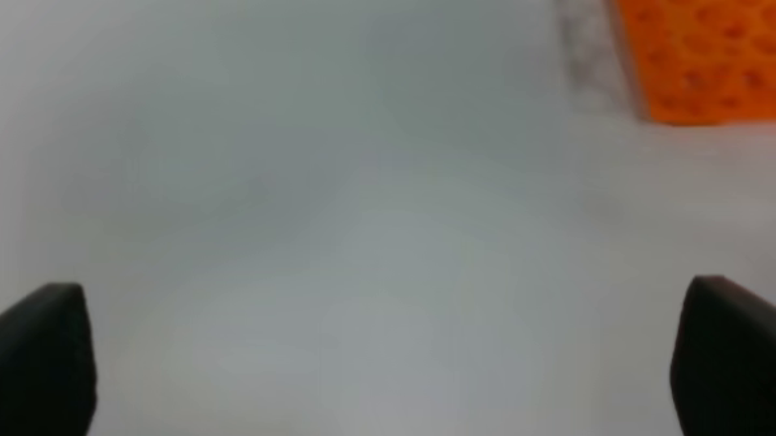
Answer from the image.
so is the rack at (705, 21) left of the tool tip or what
no
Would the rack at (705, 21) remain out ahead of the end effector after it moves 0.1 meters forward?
yes
